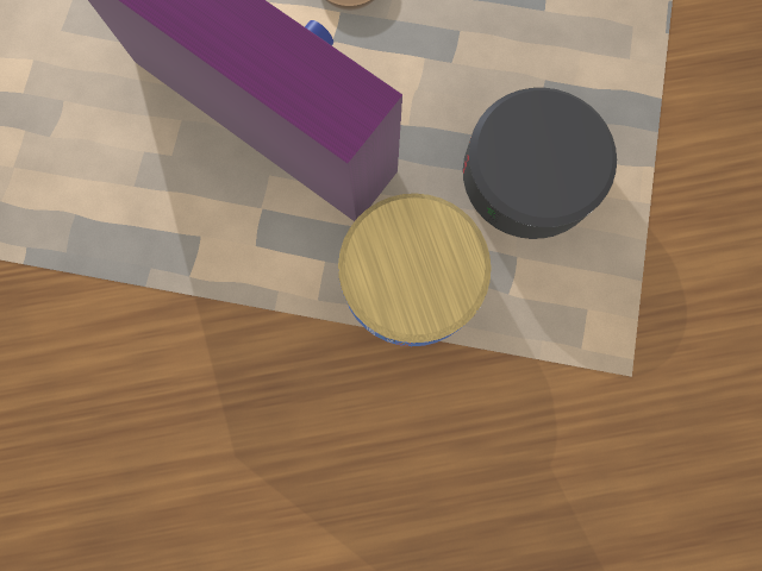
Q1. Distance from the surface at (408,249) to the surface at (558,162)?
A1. Approx. 9.9cm.

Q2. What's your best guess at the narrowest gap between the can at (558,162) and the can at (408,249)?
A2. Approx. 1.4cm.

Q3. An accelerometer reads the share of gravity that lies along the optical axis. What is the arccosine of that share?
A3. Approx. 10°.

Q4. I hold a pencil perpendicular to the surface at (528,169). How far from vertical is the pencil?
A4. Approx. 0°.

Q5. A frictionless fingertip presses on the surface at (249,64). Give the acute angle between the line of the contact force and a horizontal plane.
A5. Approx. 90°.

